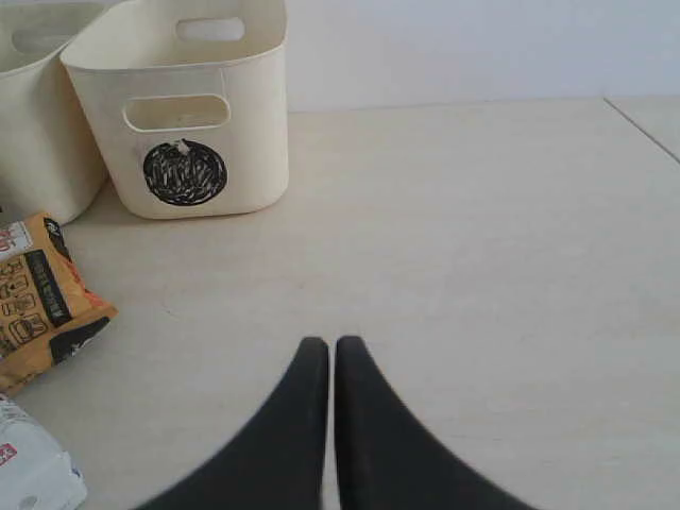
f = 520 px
Check: the orange-brown bag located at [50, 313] lies to the left of the end effector?
Yes

How far away along the pointing direction is the orange-brown bag from the gripper fingertips? Round it. Say it as you would aloud.
Nineteen centimetres

